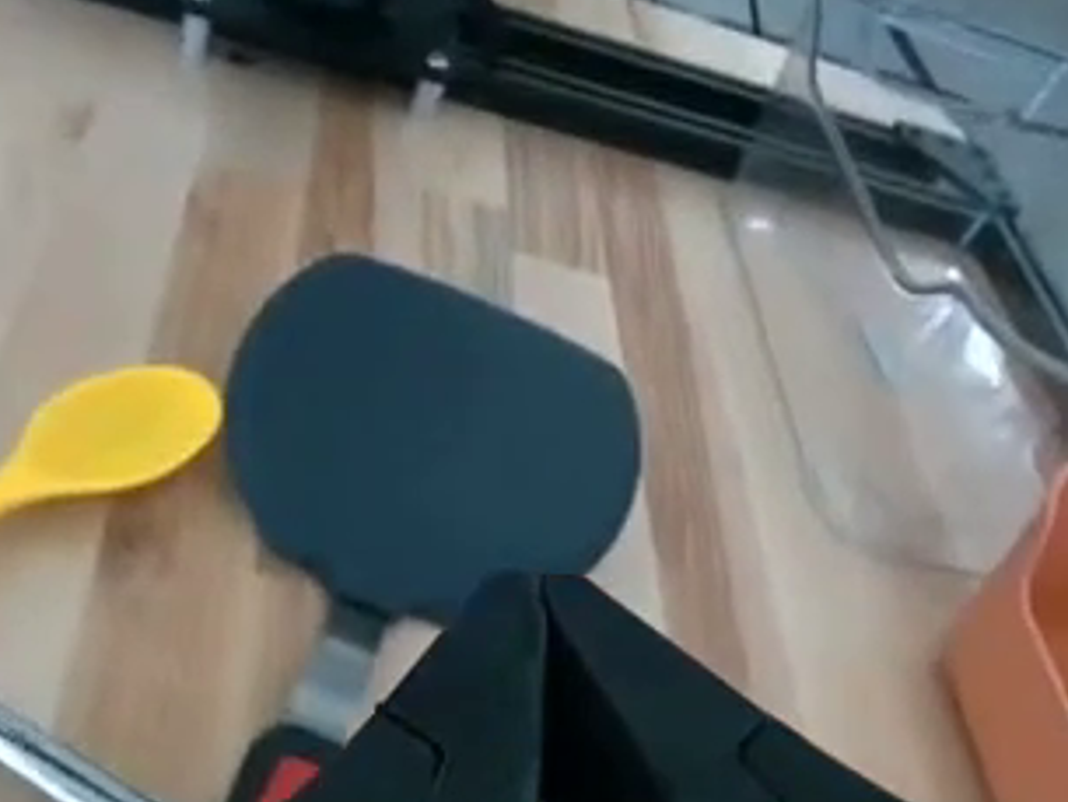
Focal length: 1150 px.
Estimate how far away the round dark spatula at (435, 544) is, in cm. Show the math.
Real size ~ 10.3 cm
Edges: (267, 544), (611, 544)
Size in the image = 611 - 267 = 344 px
Distance from the camera = focal length * real size / size in the image = 1150 * 10.3 / 344 = 34.4 cm
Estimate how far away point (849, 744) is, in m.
0.35
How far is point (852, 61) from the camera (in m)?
0.55
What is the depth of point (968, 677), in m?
0.37
